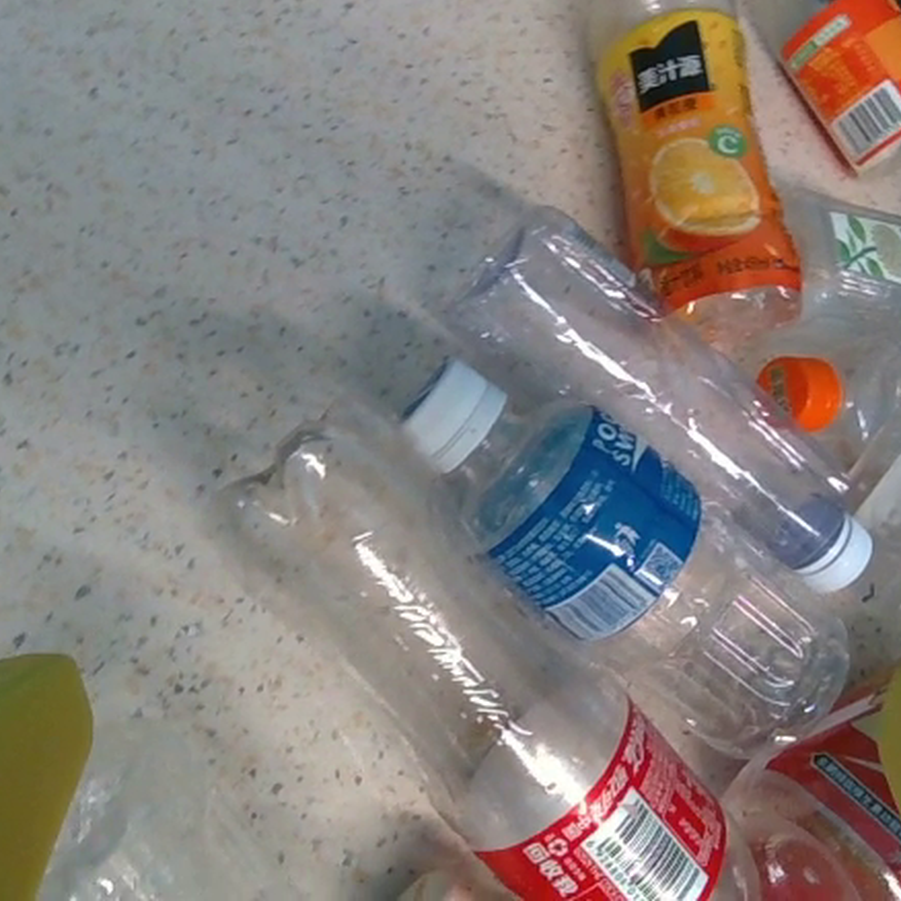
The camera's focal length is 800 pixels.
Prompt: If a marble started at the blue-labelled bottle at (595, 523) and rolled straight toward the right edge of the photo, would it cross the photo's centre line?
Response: no

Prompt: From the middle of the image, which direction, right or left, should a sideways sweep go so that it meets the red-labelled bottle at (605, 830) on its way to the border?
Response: right

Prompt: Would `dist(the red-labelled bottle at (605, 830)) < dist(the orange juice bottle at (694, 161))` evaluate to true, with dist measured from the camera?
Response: yes

